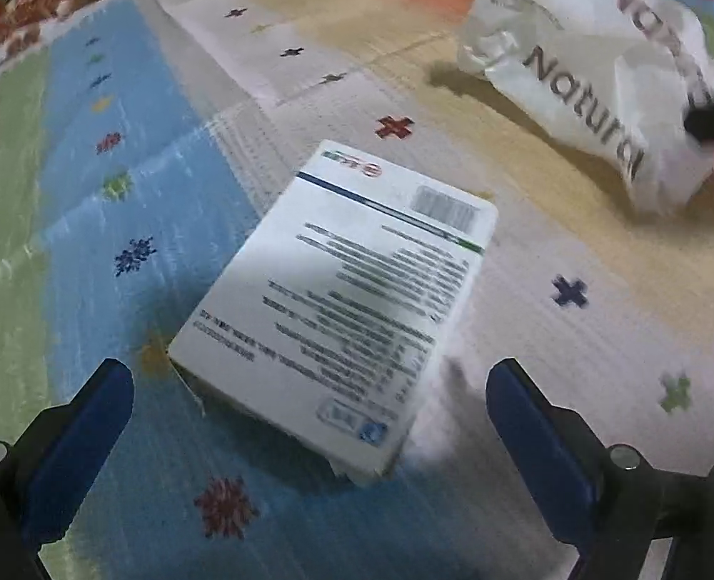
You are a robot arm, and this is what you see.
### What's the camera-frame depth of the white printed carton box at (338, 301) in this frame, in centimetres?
13.0 cm

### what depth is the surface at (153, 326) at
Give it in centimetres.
16.1 cm

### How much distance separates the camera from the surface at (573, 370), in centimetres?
13.6 cm

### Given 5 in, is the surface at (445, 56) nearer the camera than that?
no

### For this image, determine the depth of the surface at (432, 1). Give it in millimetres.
297 mm

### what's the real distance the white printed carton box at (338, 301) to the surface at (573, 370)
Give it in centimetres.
8.4 cm

